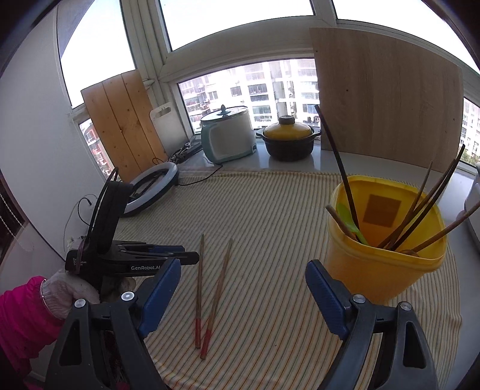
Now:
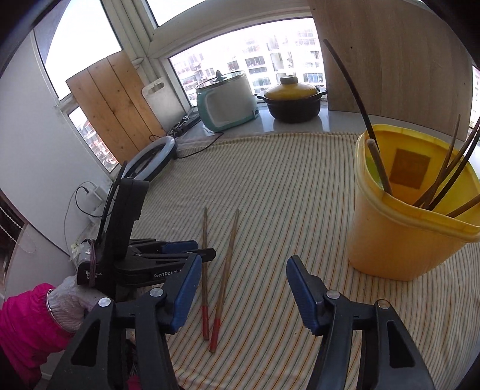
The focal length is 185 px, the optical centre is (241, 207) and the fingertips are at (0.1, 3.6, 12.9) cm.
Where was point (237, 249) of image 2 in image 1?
[229, 272]
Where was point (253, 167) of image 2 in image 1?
[247, 201]
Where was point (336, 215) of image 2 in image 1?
[317, 249]
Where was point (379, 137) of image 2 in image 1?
[354, 186]
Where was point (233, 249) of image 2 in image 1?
[225, 272]
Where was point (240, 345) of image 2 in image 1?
[228, 353]
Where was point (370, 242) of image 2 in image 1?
[338, 271]
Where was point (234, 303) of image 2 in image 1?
[224, 317]
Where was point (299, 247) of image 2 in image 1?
[282, 274]
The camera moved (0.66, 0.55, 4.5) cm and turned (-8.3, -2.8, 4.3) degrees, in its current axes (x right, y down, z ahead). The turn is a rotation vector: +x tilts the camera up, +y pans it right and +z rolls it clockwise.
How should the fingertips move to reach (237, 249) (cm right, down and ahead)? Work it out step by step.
In image 1: (229, 272)
Lens distortion: small
Corrected for the turn = (229, 272) rotated by (8.3, 2.8, -4.3) degrees = (242, 243)
Disparity in y = 243 - 249 = -6 px, too small to triangulate
Estimated depth ≈ 25.9 cm
Right of the camera = (x - centre x) · depth / focal length = (237 - 241) · 25.9 / 185 = -0.6 cm
Down from the camera = (y - centre y) · depth / focal length = (249 - 207) · 25.9 / 185 = 5.9 cm
From the fingertips = (right, down, depth) - fingertips = (-0.6, 5.9, 25.9) - (0.1, 3.6, 12.9) = (-0.7, 2.3, 13.0) cm
Is that point where the fingertips would close? no
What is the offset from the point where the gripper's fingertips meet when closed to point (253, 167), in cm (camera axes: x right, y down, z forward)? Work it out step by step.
In image 1: (247, 201)
Lens distortion: small
Corrected for the turn = (247, 201) rotated by (8.3, 2.8, -4.3) degrees = (255, 173)
Disparity in y = 173 - 167 = 6 px, too small to triangulate
Estimated depth ≈ 36.3 cm
Right of the camera ≈ 2.4 cm
Down from the camera ≈ -8.0 cm
From the fingertips = (right, down, depth) - fingertips = (2.4, -8.0, 36.3) - (0.1, 3.6, 12.9) = (2.3, -11.6, 23.4) cm
Is that point where the fingertips would close? no
